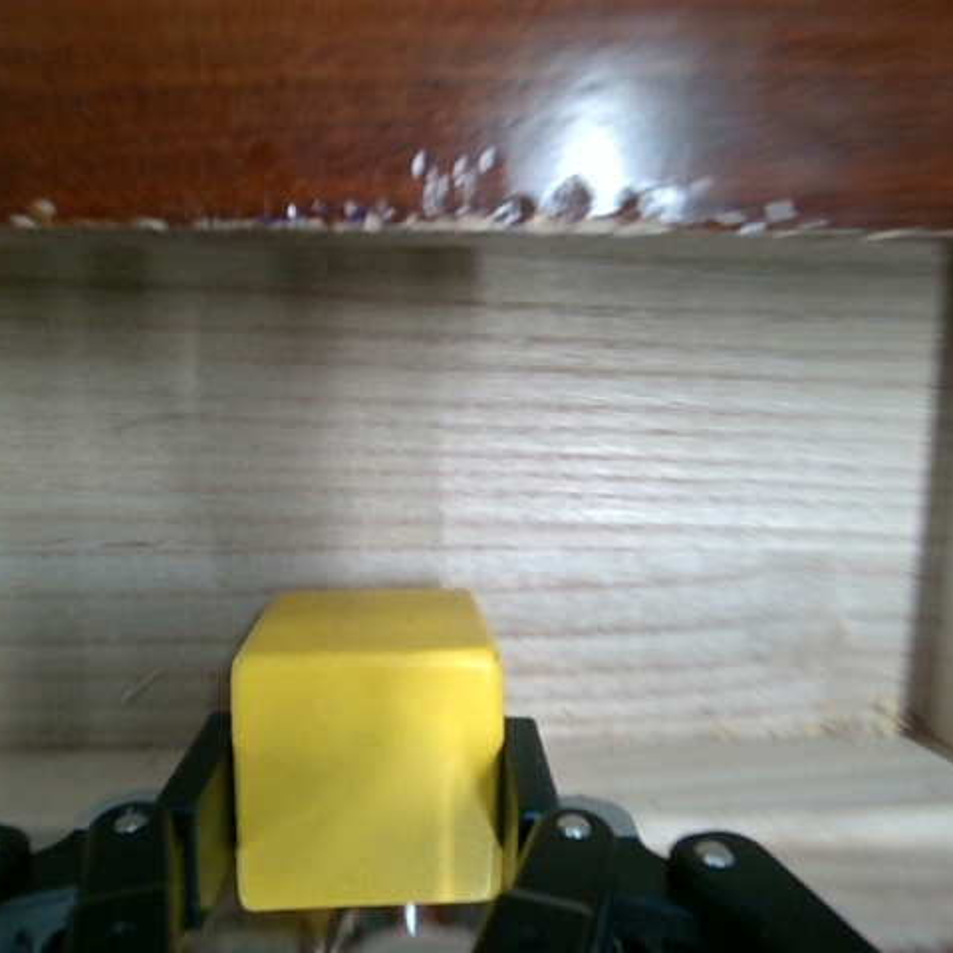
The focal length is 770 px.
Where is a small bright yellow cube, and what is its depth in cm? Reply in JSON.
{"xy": [366, 745], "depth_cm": 14.0}
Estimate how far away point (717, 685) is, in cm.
22.1
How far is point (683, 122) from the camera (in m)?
0.115
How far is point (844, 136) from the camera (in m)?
0.116
